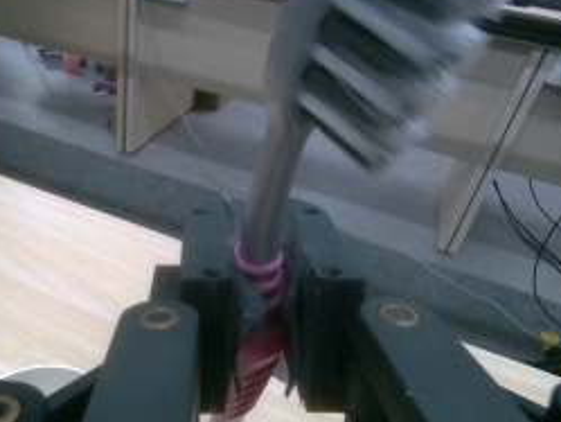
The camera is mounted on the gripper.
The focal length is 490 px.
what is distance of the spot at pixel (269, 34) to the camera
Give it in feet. Along the camera's viewing axis, the spot at pixel (269, 34) is 4.7 feet out.
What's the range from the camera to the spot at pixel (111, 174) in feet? The depth of the spot at pixel (111, 174) is 5.3 feet.
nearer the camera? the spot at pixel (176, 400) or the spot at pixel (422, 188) In the depth comparison of the spot at pixel (176, 400) and the spot at pixel (422, 188), the closer one is the spot at pixel (176, 400).
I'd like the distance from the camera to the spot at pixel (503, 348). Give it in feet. The z-distance from the camera to the spot at pixel (503, 348) is 4.5 feet.
